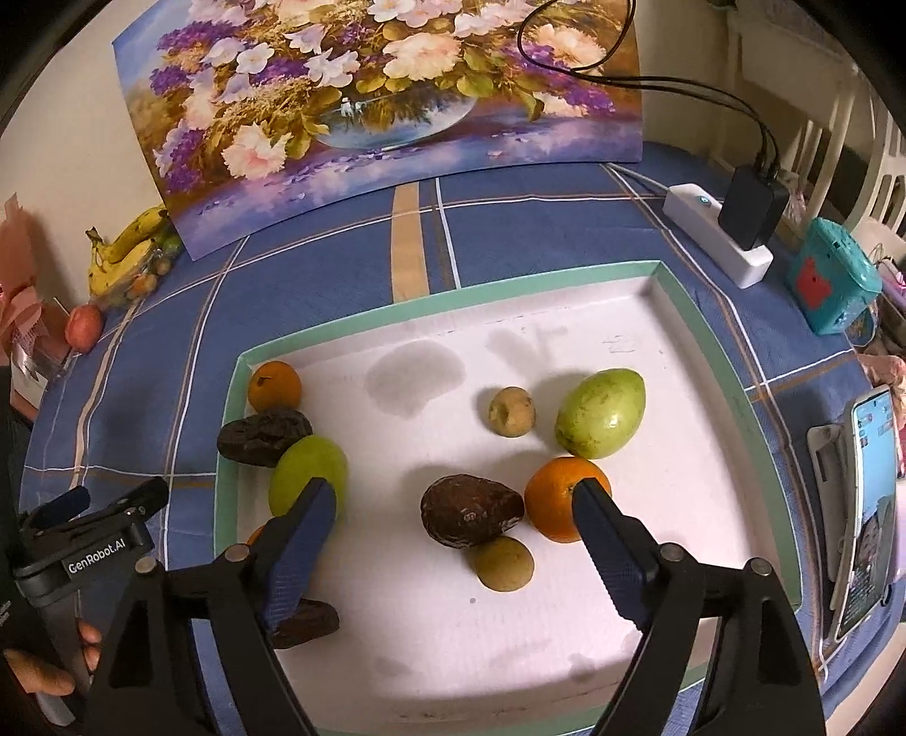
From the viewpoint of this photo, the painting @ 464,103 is 0.262 m away.
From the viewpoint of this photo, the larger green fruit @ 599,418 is 0.141 m away.
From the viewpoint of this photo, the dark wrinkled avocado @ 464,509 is 0.137 m away.
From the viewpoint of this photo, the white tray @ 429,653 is 0.130 m away.
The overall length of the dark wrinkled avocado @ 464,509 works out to 0.044 m.
